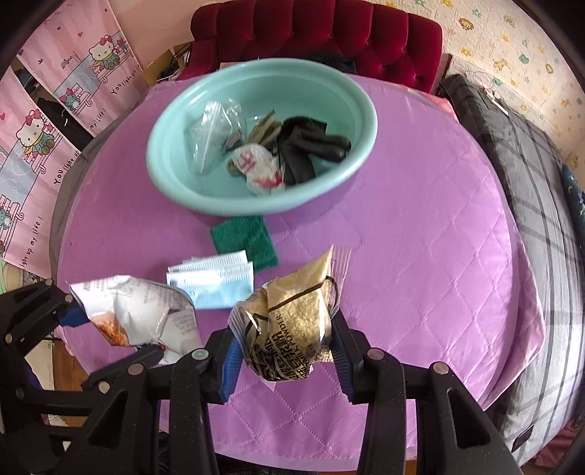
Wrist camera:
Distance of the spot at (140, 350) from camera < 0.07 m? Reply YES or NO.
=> NO
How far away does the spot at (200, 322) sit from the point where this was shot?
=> 24.4 cm
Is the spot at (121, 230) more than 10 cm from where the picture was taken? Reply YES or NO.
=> YES
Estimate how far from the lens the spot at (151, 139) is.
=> 21.0 cm
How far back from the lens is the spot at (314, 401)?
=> 20.8 cm
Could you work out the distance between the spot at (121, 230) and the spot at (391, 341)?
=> 40.7 cm
